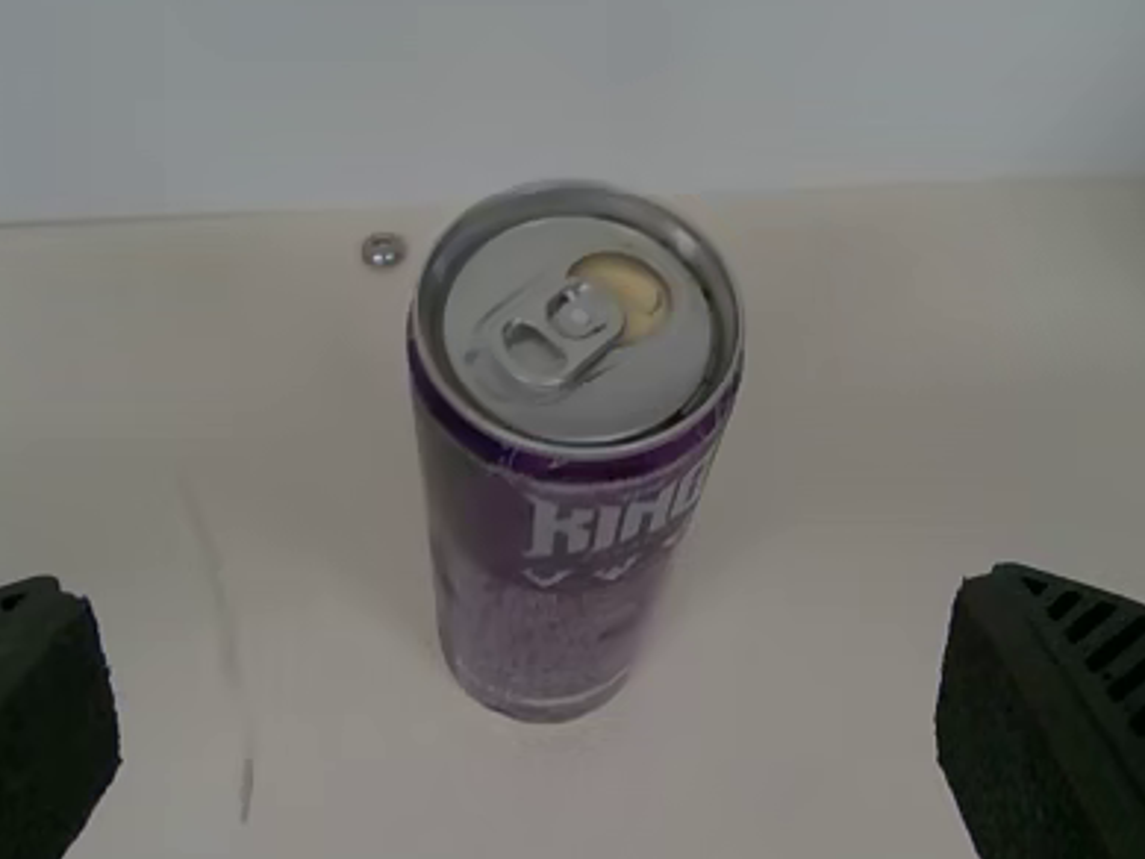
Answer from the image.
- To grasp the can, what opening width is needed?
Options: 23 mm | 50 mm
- 50 mm
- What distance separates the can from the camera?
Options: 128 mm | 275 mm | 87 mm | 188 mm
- 188 mm
